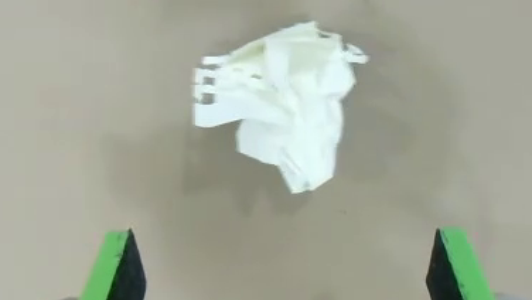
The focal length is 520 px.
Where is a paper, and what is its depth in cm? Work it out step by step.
Location: (282, 85)
Endpoints: (242, 153), (326, 33)
Size in pixels = √((326 − 242)² + (153 − 33)²) = 146 px
Physical size ≈ 5.8 cm
Depth = focal length × physical size / size in pixels = 520 × 5.8 / 146 = 20.7 cm
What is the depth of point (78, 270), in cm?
23.2
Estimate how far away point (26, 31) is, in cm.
20.1
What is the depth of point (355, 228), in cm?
23.8
